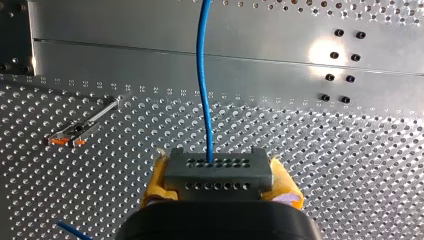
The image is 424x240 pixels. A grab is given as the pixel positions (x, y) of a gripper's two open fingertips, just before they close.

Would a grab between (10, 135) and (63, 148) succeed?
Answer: No

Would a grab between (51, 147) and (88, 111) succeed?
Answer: Yes

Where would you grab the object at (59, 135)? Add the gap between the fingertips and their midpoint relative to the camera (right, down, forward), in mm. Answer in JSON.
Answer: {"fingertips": [[73, 113], [76, 150]], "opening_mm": 41, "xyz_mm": [-144, 4, 316]}

